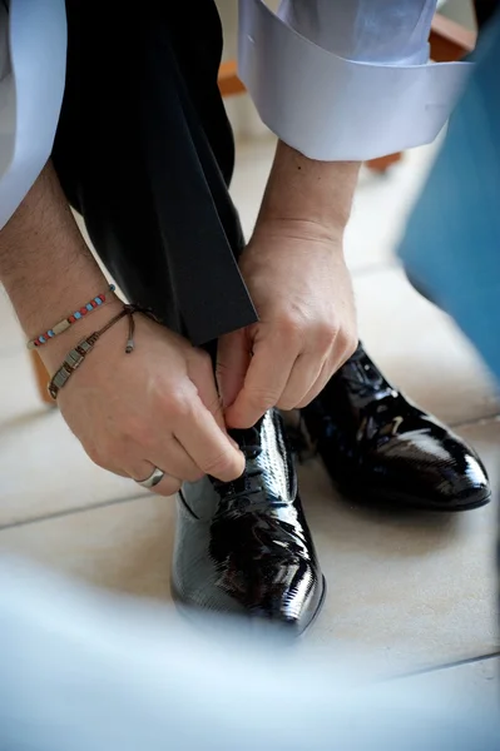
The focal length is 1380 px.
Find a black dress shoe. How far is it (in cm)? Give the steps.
Pixel: (250, 538)
Opposite edges: (247, 431), (250, 616)
Size in pixels = √((250 − 247)² + (616 − 431)²) = 185 px
Real size ≈ 12.4 cm
Depth = focal length × real size / size in pixels = 1380 × 12.4 / 185 = 92.5 cm
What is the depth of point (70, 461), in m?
1.127
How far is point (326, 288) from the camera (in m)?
0.897
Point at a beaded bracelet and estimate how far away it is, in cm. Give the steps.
Pixel: (89, 347)
Opposite edges: (48, 386), (148, 308)
Size in pixels = √((148 − 48)² + (386 − 308)²) = 127 px
Real size ≈ 7.8 cm
Depth = focal length × real size / size in pixels = 1380 × 7.8 / 127 = 84.8 cm
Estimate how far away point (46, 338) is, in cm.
86.5
